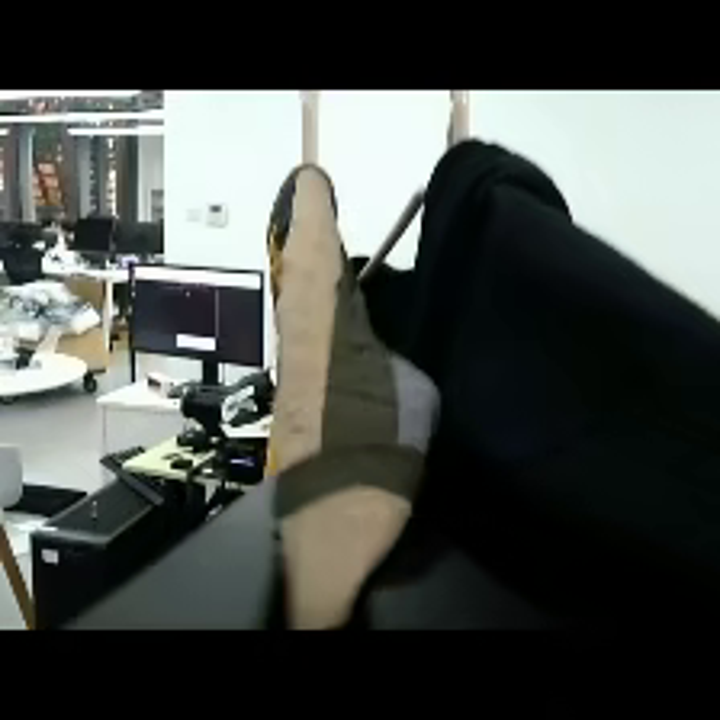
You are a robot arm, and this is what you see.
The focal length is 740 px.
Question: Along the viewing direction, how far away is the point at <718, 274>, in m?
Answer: 1.98

